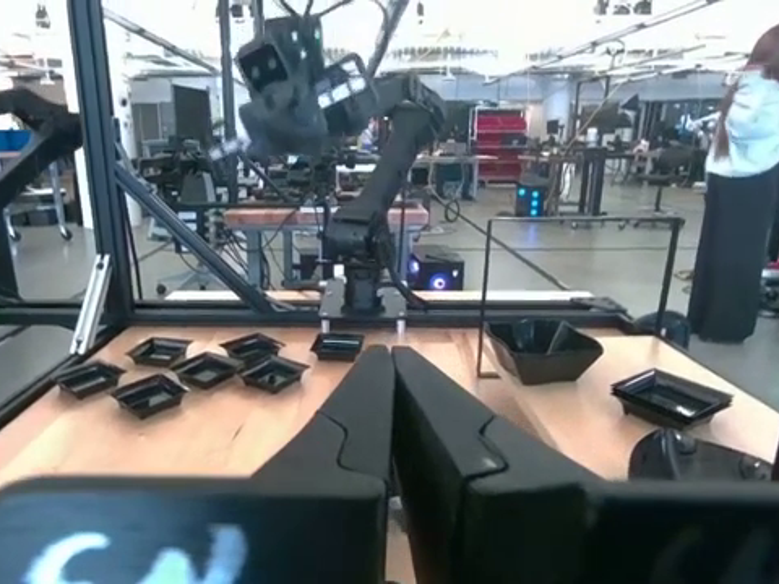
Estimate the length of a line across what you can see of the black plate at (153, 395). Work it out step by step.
Actual size ≈ 5.9 cm
Edge pixels: (122, 407), (179, 384)
Apparent size = sqrt((179 - 122)^2 + (407 - 384)^2) = 61 px
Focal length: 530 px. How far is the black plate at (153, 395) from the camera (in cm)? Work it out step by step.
Distance = focal length * actual size / apparent size = 530 * 5.9 / 61 = 51.3 cm
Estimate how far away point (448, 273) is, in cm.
244.0
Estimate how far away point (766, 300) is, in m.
2.710
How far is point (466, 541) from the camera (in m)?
0.062
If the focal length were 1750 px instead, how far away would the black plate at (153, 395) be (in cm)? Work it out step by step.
Distance = focal length * actual size / apparent size = 1750 * 5.9 / 61 = 169.3 cm
